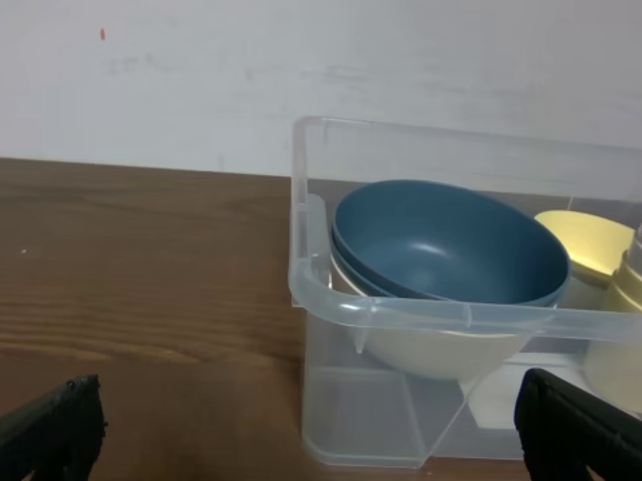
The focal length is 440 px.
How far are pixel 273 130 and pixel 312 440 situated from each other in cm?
41.8

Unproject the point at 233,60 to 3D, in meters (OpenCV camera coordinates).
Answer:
(-0.108, -0.222, 0.529)

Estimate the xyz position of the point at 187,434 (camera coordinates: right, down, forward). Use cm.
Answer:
(-8.2, 12.0, 26.2)

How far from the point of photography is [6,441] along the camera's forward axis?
0.208 feet

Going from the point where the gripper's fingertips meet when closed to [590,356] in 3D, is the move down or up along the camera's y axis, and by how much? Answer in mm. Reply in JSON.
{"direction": "down", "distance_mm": 20}

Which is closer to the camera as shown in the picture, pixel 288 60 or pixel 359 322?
pixel 359 322

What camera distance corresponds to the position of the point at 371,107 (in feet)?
1.884

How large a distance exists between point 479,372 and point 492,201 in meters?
0.192

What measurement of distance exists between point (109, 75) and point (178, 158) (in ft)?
0.428

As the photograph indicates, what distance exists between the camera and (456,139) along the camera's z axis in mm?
412

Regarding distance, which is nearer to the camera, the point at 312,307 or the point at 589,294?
the point at 312,307

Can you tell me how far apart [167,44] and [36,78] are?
0.171 m

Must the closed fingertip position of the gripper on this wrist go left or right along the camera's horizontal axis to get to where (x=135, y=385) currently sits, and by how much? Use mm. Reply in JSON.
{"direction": "left", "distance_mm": 120}

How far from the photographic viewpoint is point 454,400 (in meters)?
0.226

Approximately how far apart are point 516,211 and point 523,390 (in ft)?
0.966

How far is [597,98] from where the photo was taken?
0.596 meters

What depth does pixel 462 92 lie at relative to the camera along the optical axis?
1.886 ft

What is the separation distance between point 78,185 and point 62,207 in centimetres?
6.1

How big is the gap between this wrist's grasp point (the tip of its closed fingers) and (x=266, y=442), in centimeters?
19.5

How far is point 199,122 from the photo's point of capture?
564 millimetres

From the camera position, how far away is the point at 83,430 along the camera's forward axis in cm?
8.5

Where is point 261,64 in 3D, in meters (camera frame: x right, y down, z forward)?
(-0.074, -0.218, 0.534)

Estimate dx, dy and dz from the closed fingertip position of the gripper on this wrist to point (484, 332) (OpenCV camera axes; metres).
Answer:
(0.073, 0.004, 0.086)

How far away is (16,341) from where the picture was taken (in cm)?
30.3

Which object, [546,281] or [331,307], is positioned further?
[546,281]

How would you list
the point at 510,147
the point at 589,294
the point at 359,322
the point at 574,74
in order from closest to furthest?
the point at 359,322, the point at 589,294, the point at 510,147, the point at 574,74

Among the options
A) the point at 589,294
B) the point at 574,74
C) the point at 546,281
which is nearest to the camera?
the point at 546,281
